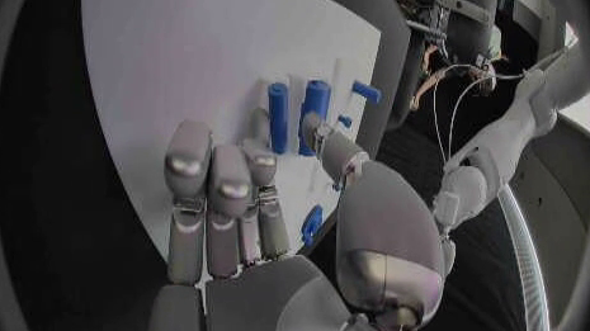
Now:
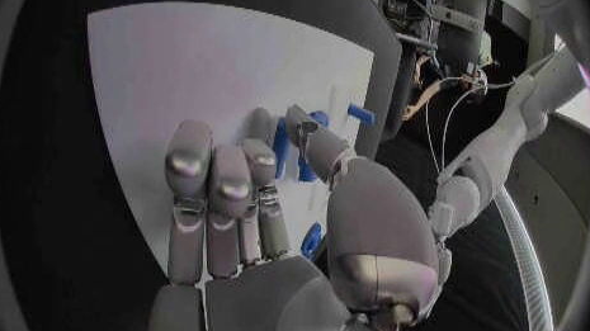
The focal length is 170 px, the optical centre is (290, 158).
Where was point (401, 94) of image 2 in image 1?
[409, 83]
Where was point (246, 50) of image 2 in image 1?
[246, 10]
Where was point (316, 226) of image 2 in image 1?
[317, 208]
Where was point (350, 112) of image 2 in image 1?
[355, 89]
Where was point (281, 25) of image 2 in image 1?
out of view
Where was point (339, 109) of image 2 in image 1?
[343, 84]
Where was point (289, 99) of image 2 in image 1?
[291, 70]
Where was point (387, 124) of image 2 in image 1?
[394, 111]
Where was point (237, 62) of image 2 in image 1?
[237, 23]
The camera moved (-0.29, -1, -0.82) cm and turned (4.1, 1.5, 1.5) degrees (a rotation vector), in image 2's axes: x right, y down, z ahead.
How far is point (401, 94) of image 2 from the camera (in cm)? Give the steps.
Same point in image 1: (409, 83)
Lens distortion: too large to triangulate
Estimated depth ≈ 117.3 cm
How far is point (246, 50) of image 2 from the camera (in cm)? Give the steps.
Same point in image 1: (246, 10)
Lens distortion: too large to triangulate
Estimated depth ≈ 10.5 cm
